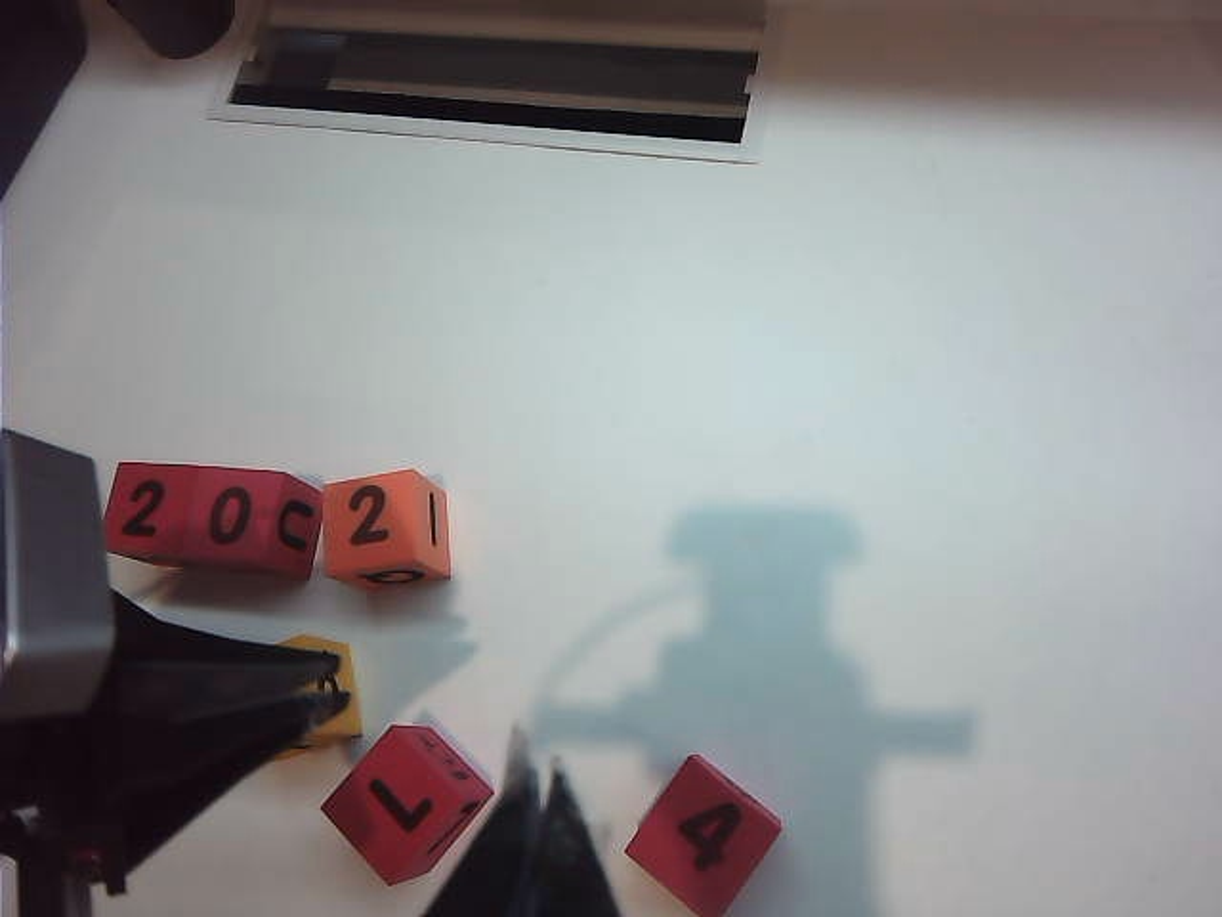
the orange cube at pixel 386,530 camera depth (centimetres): 45
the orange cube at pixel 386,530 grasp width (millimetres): 66
